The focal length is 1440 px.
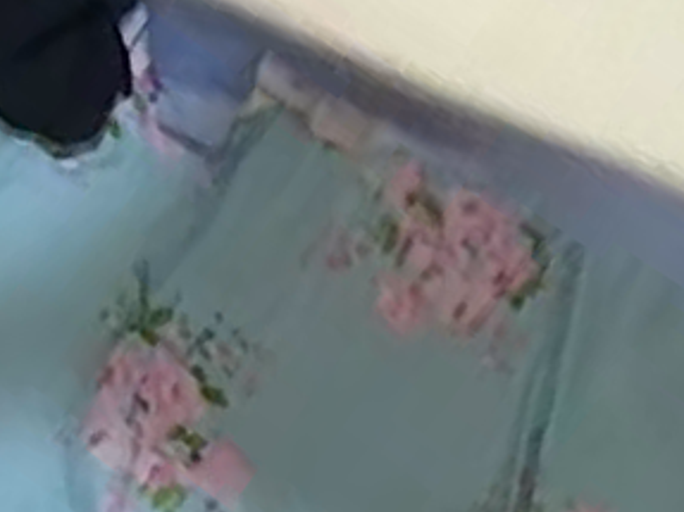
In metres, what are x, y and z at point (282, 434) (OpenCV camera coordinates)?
(-0.037, 0.111, 0.894)

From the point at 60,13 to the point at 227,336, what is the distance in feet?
0.740

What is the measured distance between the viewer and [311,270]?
927 mm

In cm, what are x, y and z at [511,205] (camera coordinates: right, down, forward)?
(10.8, -3.2, 94.3)

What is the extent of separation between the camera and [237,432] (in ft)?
2.924

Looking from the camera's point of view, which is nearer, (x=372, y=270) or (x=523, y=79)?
(x=523, y=79)

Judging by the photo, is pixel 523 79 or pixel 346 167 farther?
pixel 346 167

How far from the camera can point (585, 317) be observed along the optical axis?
92.9 centimetres

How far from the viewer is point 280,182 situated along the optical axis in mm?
934

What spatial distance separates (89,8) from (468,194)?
27.0 centimetres

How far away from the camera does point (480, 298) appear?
932 mm

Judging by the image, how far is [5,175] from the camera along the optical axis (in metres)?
0.909

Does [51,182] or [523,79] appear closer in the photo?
[523,79]

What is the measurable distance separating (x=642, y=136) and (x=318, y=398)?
1.788 feet

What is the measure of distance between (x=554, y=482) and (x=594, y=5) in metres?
0.544

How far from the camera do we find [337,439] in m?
0.898

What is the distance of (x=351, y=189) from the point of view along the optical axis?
94.2 cm

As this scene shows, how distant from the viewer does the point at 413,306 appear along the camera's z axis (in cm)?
92.8

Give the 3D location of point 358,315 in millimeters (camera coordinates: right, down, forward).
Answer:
(10, 38, 923)

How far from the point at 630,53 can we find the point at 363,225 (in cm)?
55.1

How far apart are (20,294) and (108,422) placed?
99 millimetres
